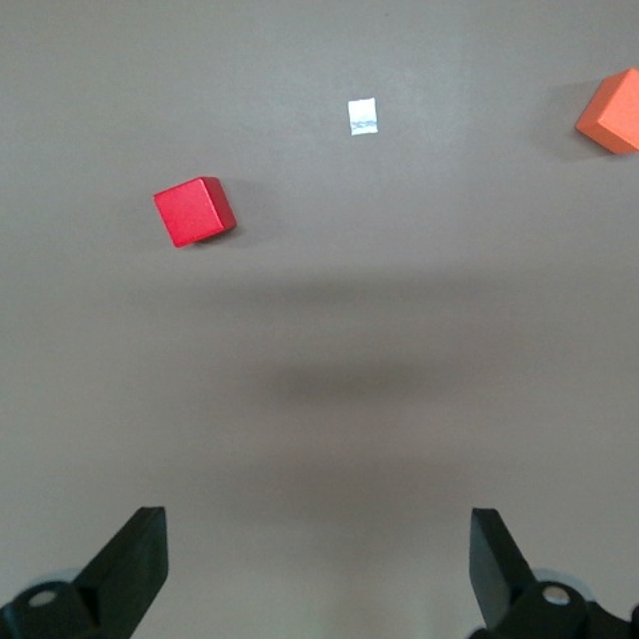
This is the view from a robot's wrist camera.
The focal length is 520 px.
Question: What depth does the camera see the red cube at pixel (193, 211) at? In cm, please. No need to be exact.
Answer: 45 centimeters

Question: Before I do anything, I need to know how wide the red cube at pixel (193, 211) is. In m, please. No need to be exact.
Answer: 0.06 meters

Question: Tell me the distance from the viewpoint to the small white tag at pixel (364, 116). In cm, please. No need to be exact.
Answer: 48 centimeters

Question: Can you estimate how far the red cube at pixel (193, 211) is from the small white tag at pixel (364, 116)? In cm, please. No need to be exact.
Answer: 18 centimeters

